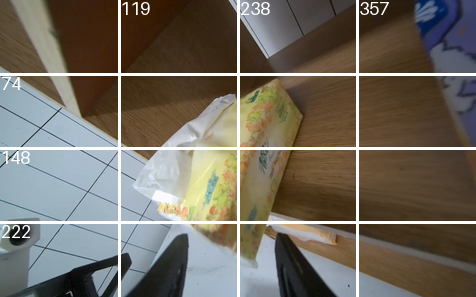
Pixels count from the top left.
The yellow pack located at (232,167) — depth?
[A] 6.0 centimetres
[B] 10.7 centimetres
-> [B] 10.7 centimetres
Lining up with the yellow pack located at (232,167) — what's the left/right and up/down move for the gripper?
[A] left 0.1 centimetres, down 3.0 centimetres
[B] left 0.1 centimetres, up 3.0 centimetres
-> [B] left 0.1 centimetres, up 3.0 centimetres
